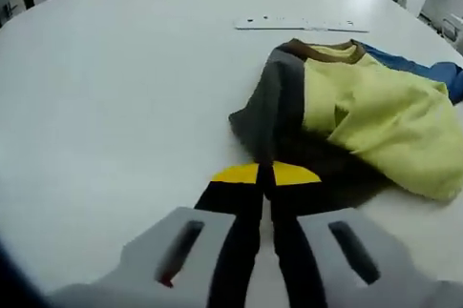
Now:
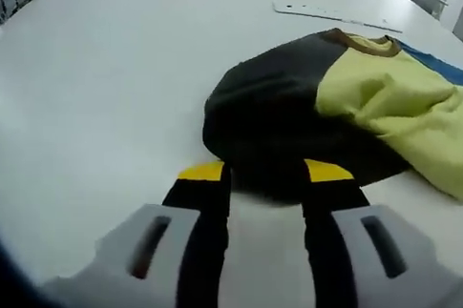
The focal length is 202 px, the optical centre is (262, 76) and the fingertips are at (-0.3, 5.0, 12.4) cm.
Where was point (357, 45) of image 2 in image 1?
[318, 54]
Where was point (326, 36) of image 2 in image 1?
[289, 49]
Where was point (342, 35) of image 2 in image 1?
[303, 47]
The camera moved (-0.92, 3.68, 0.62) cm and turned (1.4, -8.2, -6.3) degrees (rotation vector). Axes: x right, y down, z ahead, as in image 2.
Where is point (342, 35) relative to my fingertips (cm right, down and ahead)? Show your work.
Match in image 1: (303, 47)
Lens distortion: too large to triangulate
Estimated depth ≈ 27.8 cm
Right of the camera ≈ 11.7 cm
Down from the camera ≈ -6.1 cm
Offset = (right, down, depth) − fingertips = (11.7, -6.1, 27.8) − (-0.3, 5.0, 12.4) = (12.0, -11.1, 15.4) cm
Between the fingers? no
